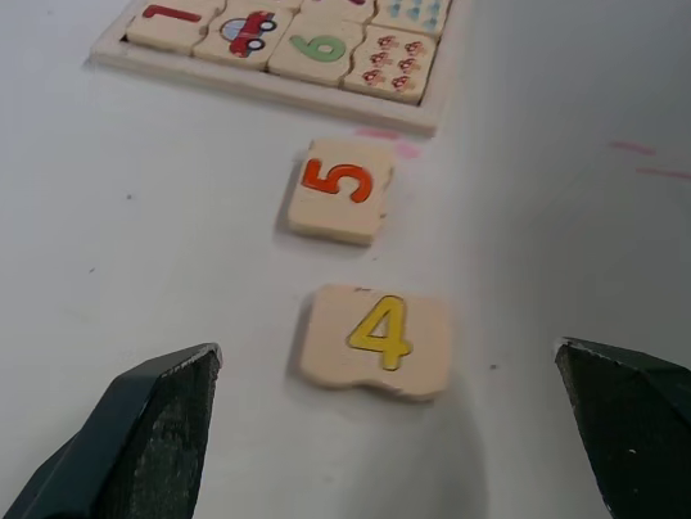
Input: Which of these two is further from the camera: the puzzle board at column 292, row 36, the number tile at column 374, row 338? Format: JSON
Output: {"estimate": "puzzle board"}
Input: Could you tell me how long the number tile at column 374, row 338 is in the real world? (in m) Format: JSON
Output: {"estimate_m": 0.036}
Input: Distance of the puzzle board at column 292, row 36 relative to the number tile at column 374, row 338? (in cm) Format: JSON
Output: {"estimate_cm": 12.5}
